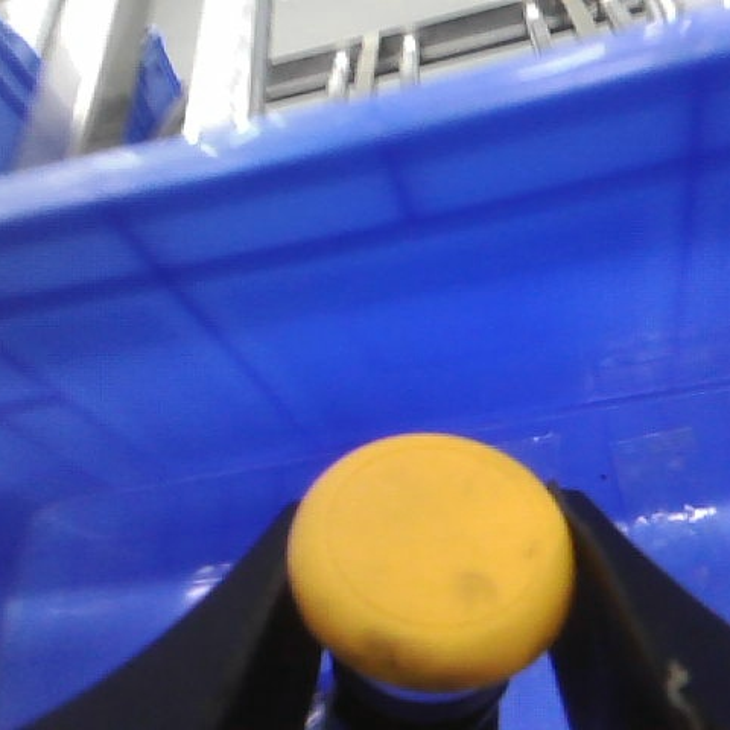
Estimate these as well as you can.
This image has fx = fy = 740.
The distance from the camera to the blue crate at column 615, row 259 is 20.0 centimeters.
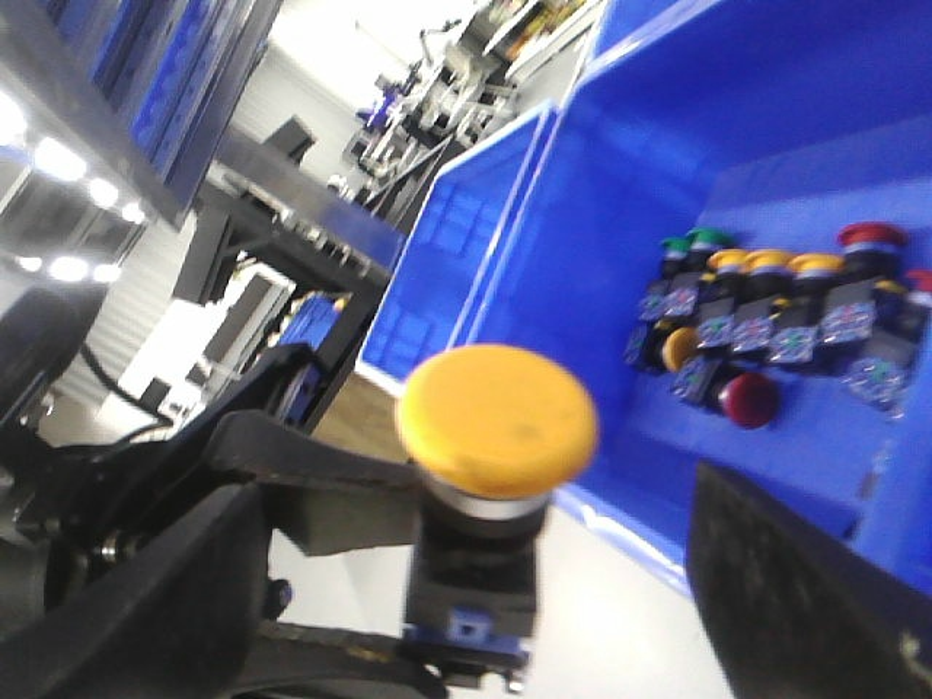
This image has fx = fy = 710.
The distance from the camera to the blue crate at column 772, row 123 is 54.5 centimeters.
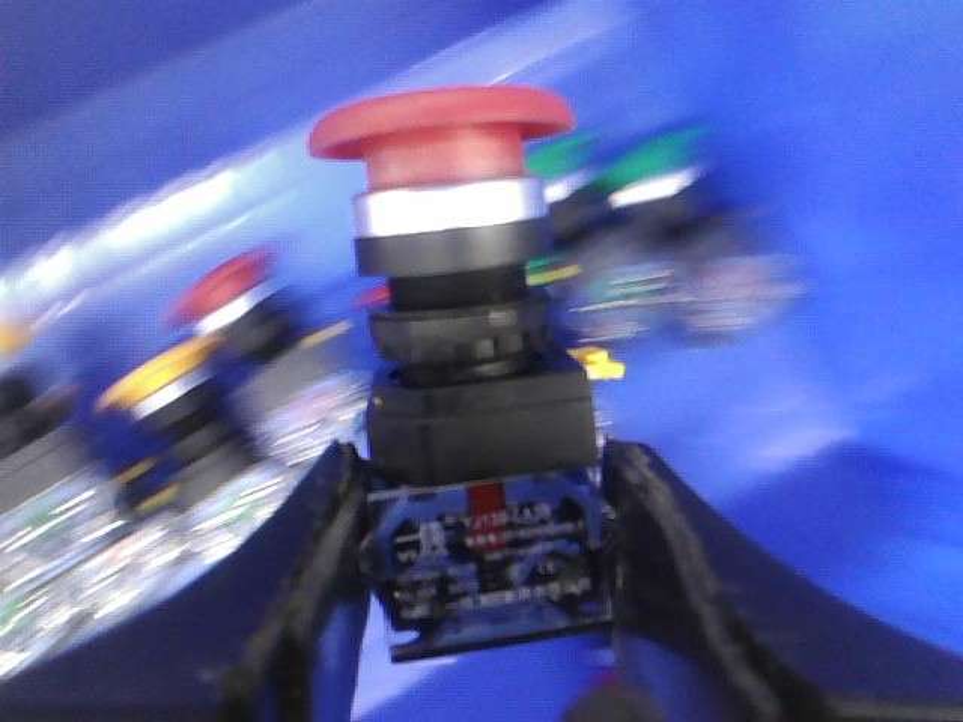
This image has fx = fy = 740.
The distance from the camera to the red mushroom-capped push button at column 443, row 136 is 9.5 centimeters.
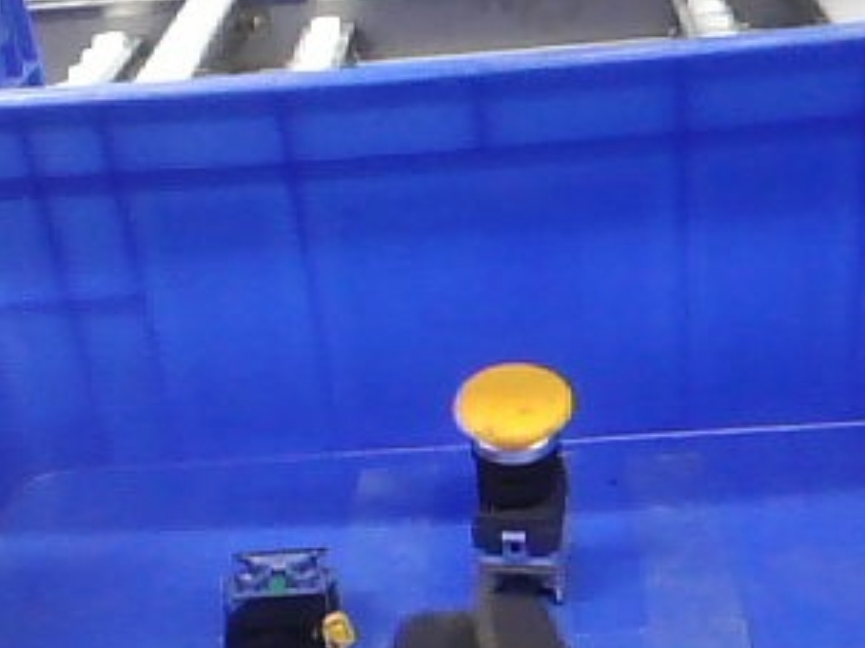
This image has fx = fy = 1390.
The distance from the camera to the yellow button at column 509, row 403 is 44.4 centimeters.
